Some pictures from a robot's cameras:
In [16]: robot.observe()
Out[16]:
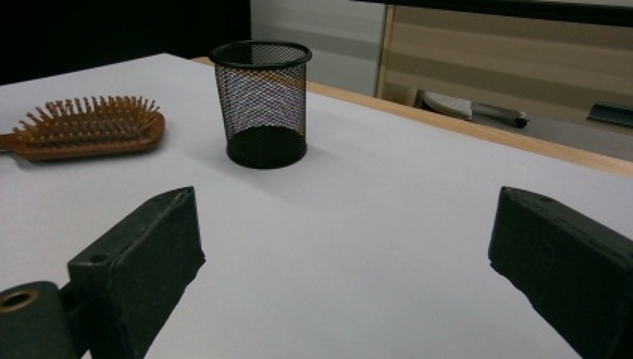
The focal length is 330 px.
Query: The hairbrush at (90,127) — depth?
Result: 0.321 meters
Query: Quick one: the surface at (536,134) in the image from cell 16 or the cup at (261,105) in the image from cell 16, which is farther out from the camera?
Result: the surface at (536,134) in the image from cell 16
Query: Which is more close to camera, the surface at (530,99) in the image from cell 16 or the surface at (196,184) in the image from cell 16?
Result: the surface at (196,184) in the image from cell 16
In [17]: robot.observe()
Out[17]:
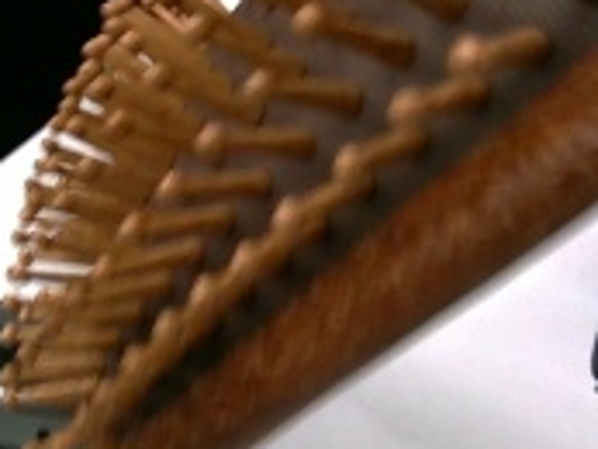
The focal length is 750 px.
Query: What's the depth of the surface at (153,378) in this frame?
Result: 0.097 meters
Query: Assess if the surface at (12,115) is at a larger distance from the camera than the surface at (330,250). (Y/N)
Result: Y
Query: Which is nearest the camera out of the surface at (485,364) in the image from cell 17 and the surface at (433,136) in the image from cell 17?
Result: the surface at (433,136) in the image from cell 17
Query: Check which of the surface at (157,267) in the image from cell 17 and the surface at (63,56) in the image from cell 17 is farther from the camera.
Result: the surface at (63,56) in the image from cell 17
